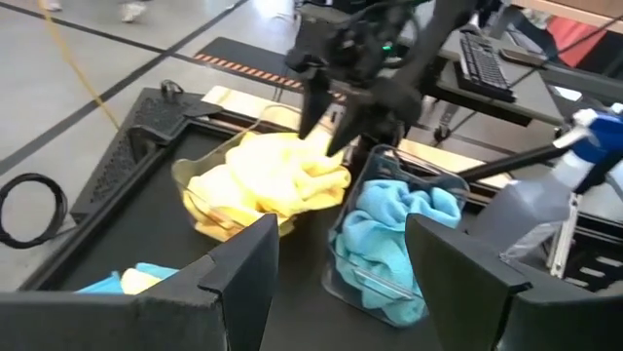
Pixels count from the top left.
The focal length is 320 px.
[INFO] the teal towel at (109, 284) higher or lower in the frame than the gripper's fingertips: lower
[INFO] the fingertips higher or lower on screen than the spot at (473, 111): lower
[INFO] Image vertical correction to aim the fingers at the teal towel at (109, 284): down
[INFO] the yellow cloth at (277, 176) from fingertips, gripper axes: left by 59 millimetres; down by 85 millimetres; forward by 297 millimetres
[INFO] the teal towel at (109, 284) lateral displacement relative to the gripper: left by 243 millimetres
